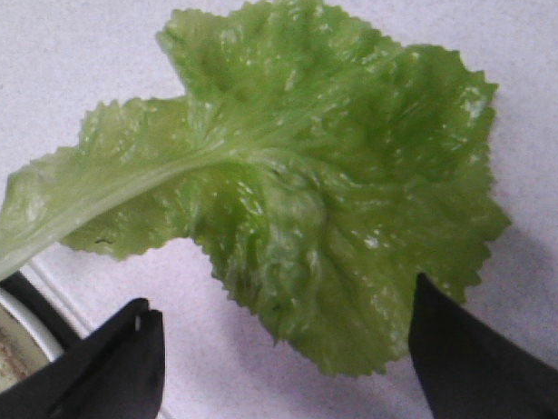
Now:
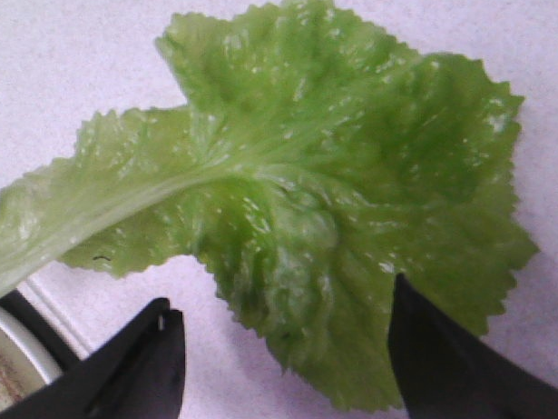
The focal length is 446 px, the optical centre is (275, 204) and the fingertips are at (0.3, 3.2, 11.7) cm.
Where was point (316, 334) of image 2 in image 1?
[305, 304]
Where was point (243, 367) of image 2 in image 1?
[237, 344]
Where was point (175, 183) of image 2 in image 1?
[174, 167]
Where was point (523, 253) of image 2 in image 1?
[496, 226]
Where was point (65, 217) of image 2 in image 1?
[71, 200]
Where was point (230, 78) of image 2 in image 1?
[226, 70]
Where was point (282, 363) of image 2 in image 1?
[273, 333]
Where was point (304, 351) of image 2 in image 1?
[293, 320]
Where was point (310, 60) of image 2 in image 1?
[301, 53]
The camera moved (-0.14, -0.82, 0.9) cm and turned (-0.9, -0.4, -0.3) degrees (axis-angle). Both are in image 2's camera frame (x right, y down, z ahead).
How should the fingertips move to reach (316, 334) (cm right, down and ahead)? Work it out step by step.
Same point in image 1: (305, 304)
Lens distortion: small
Without the rotation = (305, 304) rotated by (0.9, 0.4, 0.3) degrees = (308, 297)
Shift in y = 297 - 334 = -37 px
Pixels from centre = 297 - 204 = 93 px
Depth = (focal length * move down - pixels from centre * move ahead) / shift = (446 * (-0.82) - 93 * 0.9) / (-37) = (-365.72 - 83.7) / (-37) = -449.42 / (-37) = 12.1 cm
Right of the camera = (x - centre x) * depth / focal length = (316 - 275) * 12.1 / 446 = 1.1 cm
Down from the camera = (y - centre y) * depth / focal length = (334 - 204) * 12.1 / 446 = 3.5 cm
From the fingertips = (right, down, depth) - fingertips = (1.1, 3.5, 12.1) - (0.3, 3.2, 11.7) = (0.8, 0.3, 0.4) cm
Between the fingers? yes
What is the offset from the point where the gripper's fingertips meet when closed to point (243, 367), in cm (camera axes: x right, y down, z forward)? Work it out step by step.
Same point in image 1: (237, 344)
Lens distortion: small
Without the rotation = (237, 344) rotated by (0.9, 0.4, 0.3) degrees = (240, 336)
Shift in y = 336 - 367 = -31 px
Pixels from centre = 336 - 204 = 132 px
Depth = (focal length * move down - pixels from centre * move ahead) / shift = (446 * (-0.82) - 132 * 0.9) / (-31) = (-365.72 - 118.8) / (-31) = -484.52 / (-31) = 15.6 cm
Right of the camera = (x - centre x) * depth / focal length = (243 - 275) * 15.6 / 446 = -1.1 cm
Down from the camera = (y - centre y) * depth / focal length = (367 - 204) * 15.6 / 446 = 5.7 cm
From the fingertips = (right, down, depth) - fingertips = (-1.1, 5.7, 15.6) - (0.3, 3.2, 11.7) = (-1.4, 2.5, 3.9) cm
Between the fingers? no
